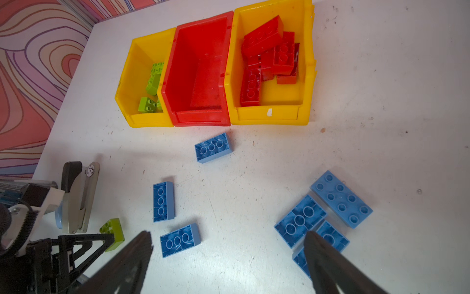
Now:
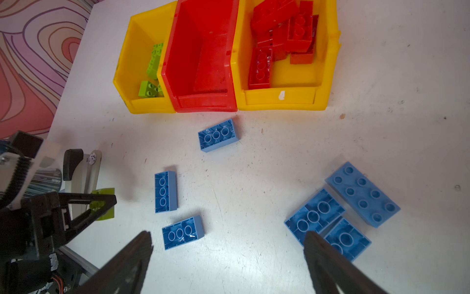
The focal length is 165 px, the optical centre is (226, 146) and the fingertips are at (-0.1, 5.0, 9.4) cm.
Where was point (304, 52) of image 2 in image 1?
[288, 75]
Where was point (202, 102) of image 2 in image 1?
[198, 117]
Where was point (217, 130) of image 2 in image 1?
[212, 143]
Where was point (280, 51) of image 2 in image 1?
[268, 73]
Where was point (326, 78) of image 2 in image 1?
[306, 98]
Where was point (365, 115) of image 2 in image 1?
[342, 129]
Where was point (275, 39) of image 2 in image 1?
[263, 62]
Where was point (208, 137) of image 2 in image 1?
[204, 149]
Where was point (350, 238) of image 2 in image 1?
[331, 239]
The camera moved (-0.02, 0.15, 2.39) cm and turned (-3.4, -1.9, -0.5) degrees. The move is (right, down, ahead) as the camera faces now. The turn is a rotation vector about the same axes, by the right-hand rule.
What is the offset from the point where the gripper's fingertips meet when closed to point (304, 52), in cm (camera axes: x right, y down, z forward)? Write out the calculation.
Same point in image 1: (288, 75)
Lens distortion: small, but non-square pixels can throw off triangulation
Depth ~ 23.7 cm
Right of the camera ~ 11.3 cm
Down from the camera ~ -12.6 cm
Offset = (right, down, depth) - fingertips = (11.3, -12.6, 23.7) - (-0.1, 5.0, 9.4) = (11.4, -17.6, 14.3) cm
Between the fingers? no
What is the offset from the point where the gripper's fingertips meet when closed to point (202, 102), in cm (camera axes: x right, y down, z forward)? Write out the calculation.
Same point in image 1: (198, 117)
Lens distortion: small
With the camera's turn undone = (198, 117) rotated by (3.4, 1.9, 0.5) degrees = (204, 107)
Parallax in y = 107 - 102 = 5 px, too small to triangulate
Depth ~ 27.4 cm
Right of the camera ~ -3.9 cm
Down from the camera ~ -6.8 cm
Offset = (right, down, depth) - fingertips = (-3.9, -6.8, 27.4) - (-0.1, 5.0, 9.4) = (-3.8, -11.8, 18.0) cm
Between the fingers? no
